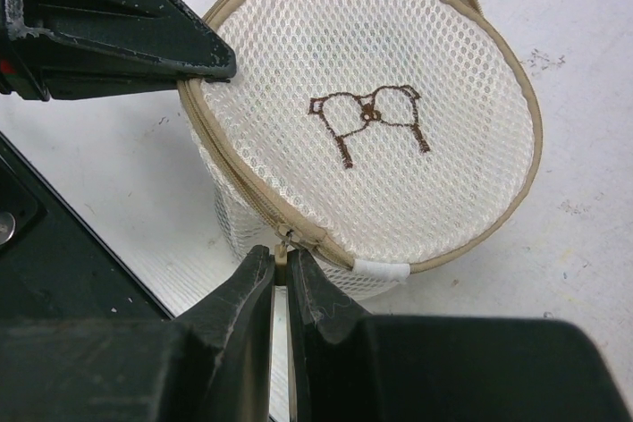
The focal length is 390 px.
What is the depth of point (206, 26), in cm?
16.4
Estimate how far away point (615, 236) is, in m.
0.271
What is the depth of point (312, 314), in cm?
8.2
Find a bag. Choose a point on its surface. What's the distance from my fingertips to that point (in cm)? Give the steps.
Where the fingertips would meet: at (279, 254), depth ≈ 14.9 cm
Bag: at (367, 133), depth ≈ 16.9 cm
Ahead = object depth - fingertip depth = 16.9 - 14.9 = 2.0 cm
Right of the fingertips ≈ 3.8 cm
Down from the fingertips ≈ -5.0 cm
Straight-line distance = √(ahead² + right² + down²) = √(2.0² + 3.8² + (-5.0)²) = 6.6 cm
